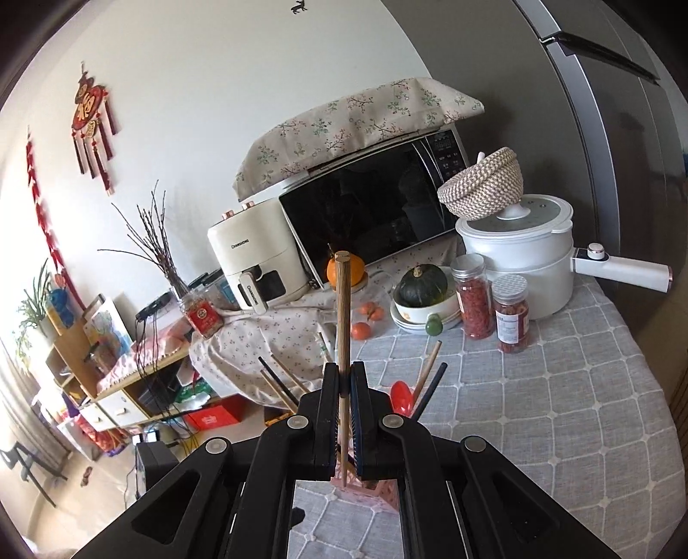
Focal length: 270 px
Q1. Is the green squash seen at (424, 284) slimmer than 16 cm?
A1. Yes

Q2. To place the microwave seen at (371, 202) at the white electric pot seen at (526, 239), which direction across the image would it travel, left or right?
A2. right

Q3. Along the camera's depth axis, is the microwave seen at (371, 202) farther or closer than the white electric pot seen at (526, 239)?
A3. farther

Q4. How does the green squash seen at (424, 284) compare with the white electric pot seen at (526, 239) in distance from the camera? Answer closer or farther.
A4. farther

